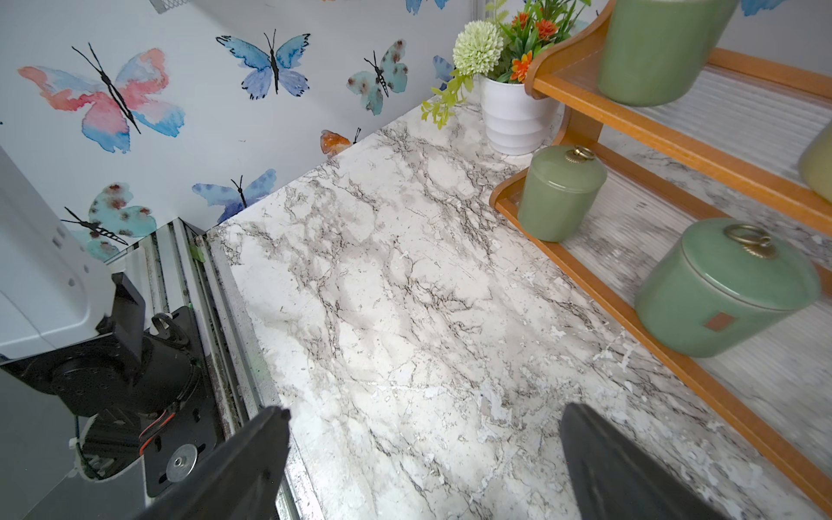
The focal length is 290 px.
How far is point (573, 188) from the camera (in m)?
0.28
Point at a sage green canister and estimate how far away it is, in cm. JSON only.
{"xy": [732, 280], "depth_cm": 20.4}
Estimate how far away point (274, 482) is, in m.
0.09
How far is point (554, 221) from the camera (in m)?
0.31
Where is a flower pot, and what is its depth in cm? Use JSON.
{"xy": [518, 118], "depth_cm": 39.7}
